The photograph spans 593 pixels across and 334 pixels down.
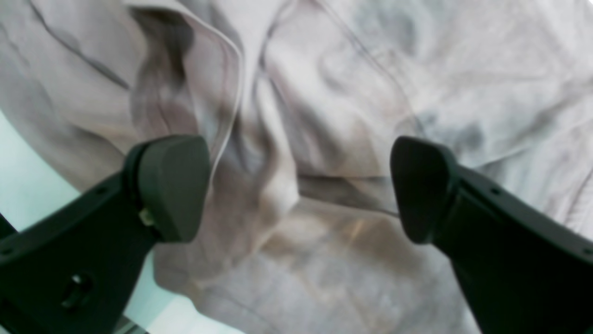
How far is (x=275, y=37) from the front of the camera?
0.132m
